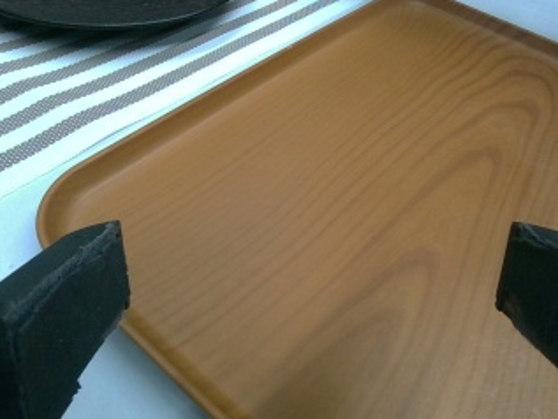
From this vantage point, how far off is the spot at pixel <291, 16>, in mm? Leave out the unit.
313
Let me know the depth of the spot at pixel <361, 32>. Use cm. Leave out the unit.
30.0
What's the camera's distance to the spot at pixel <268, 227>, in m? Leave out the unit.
0.171
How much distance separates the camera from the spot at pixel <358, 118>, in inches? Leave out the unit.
9.0
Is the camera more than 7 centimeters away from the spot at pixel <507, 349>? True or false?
True
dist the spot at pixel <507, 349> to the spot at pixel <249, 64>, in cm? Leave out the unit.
22.0
